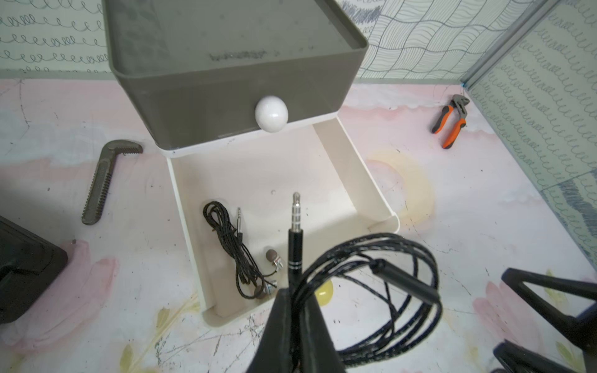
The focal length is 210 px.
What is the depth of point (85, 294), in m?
0.24
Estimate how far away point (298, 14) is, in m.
0.20
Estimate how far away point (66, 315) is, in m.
0.23
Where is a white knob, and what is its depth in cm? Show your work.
Pixel: (270, 110)
Endpoints: (255, 114), (288, 114)
Apparent size = 288 - 255 = 33 px
True size ≈ 2.7 cm
Distance from the camera = focal length · true size / apparent size = 210 · 2.7 / 33 = 17.2 cm
